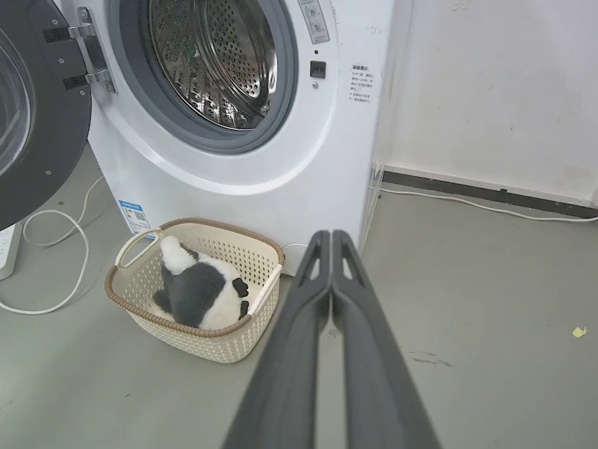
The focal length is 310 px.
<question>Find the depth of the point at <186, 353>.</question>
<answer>Approx. 61.2 cm.</answer>
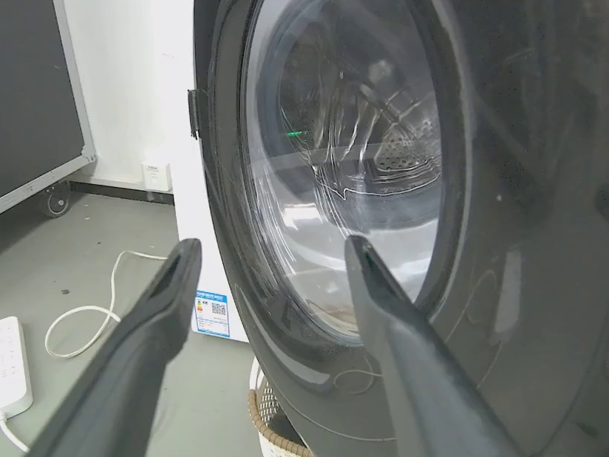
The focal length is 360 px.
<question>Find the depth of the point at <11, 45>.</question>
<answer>Approx. 82.8 cm.</answer>
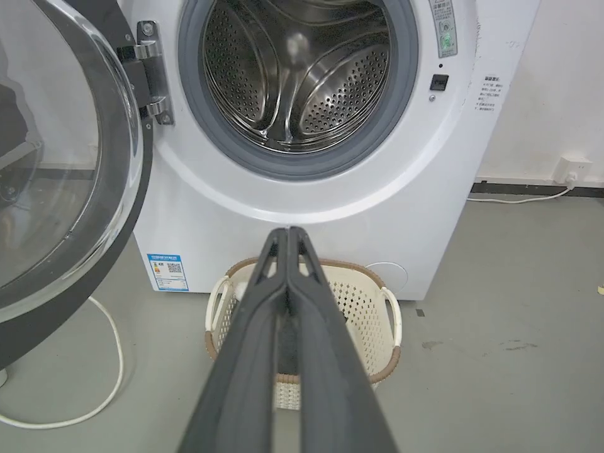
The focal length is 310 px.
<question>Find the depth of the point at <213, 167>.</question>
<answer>Approx. 51.2 cm.</answer>
